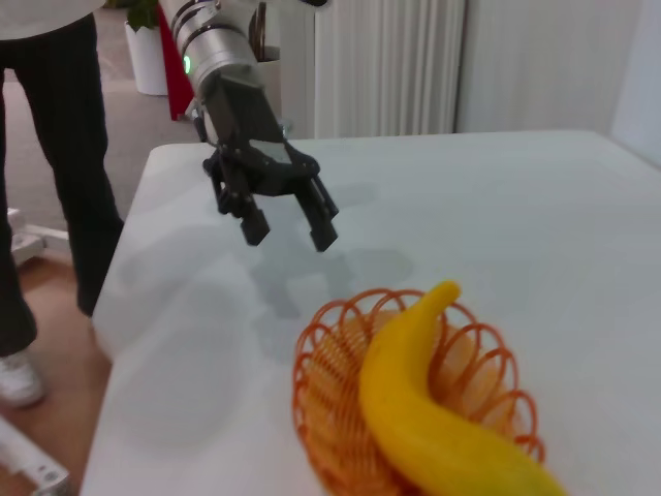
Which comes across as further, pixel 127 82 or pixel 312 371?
pixel 127 82

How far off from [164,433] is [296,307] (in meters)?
0.149

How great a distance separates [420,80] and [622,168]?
1.072m

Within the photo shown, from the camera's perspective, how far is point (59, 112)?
1.275m

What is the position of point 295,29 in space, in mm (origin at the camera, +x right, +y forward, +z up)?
(-152, 2318, 811)

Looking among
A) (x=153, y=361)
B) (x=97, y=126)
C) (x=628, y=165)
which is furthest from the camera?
(x=97, y=126)

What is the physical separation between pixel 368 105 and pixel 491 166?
1.122m

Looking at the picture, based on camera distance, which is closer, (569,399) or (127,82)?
(569,399)

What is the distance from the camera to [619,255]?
55.5 centimetres

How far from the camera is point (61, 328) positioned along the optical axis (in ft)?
5.373

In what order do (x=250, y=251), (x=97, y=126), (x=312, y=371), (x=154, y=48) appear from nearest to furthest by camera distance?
(x=312, y=371) → (x=250, y=251) → (x=97, y=126) → (x=154, y=48)

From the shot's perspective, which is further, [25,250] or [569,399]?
[25,250]

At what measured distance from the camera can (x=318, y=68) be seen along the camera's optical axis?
179.4cm

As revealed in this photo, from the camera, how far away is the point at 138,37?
11.217 ft

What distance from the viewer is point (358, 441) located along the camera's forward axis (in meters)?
0.337

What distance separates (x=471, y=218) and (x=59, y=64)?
0.951 metres

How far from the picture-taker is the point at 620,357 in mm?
427

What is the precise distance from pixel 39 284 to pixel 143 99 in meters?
1.902

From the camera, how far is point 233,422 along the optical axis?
1.210ft

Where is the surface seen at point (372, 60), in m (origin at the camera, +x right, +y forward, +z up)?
(0.098, 1.750, 0.527)

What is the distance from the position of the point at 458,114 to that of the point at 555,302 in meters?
1.350

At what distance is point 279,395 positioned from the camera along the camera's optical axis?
0.390 meters

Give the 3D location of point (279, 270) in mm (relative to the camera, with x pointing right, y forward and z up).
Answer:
(-49, 529, -18)
